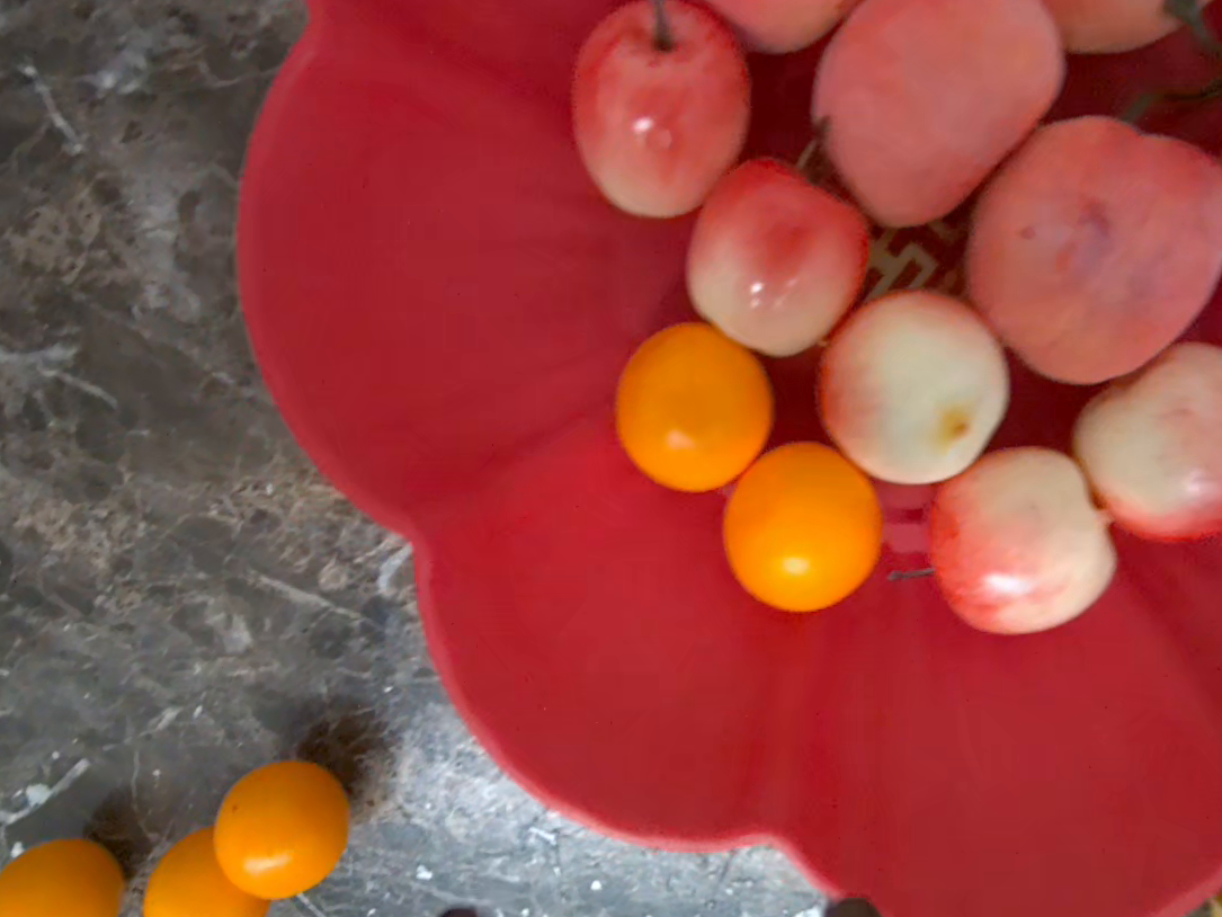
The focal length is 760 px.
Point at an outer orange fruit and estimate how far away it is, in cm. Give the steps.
Position in the image: (287, 812)
Opposite edges: (213, 830), (348, 830)
Size in the image = 348 - 213 = 135 px
Real size ~ 3.4 cm
Depth = focal length * real size / size in the image = 760 * 3.4 / 135 = 19.1 cm
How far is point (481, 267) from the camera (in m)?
0.162
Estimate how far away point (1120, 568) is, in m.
0.161
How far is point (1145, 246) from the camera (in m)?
0.124
